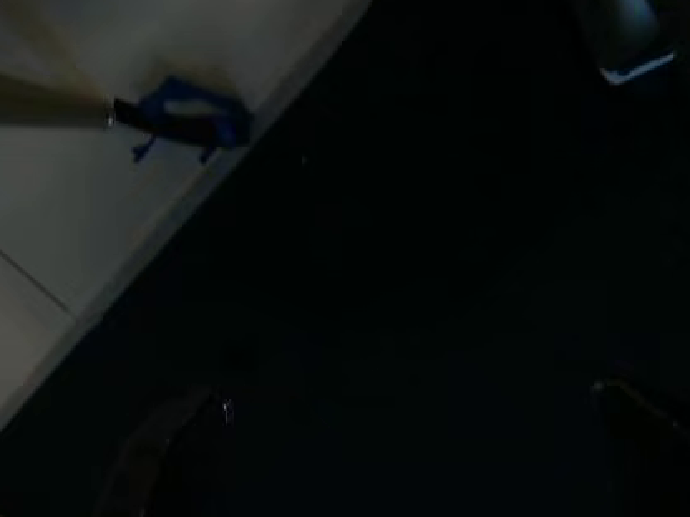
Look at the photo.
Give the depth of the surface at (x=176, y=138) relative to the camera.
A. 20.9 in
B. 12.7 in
B

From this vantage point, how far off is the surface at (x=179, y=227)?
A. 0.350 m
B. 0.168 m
A

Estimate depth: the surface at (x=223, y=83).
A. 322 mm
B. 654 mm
A

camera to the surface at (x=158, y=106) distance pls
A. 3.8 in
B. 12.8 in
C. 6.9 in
B

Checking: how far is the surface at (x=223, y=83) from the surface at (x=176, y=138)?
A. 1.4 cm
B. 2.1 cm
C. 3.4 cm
C

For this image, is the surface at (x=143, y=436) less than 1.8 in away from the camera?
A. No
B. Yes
A

